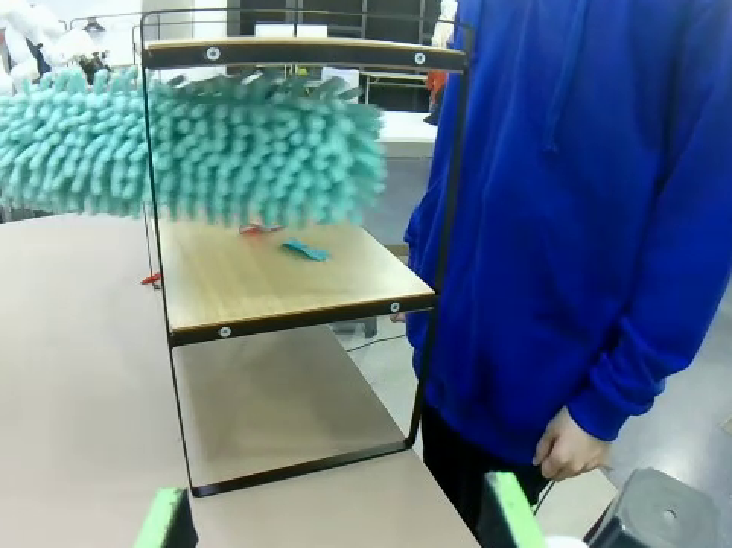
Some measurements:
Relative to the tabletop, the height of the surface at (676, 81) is 0.358 meters.
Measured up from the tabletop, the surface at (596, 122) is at 0.304 meters.
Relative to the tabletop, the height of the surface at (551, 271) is 0.160 meters.
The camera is 0.348 meters above the tabletop.
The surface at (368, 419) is 0.000 meters above the tabletop.
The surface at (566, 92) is 0.324 meters above the tabletop.
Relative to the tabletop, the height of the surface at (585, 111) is 0.311 meters.
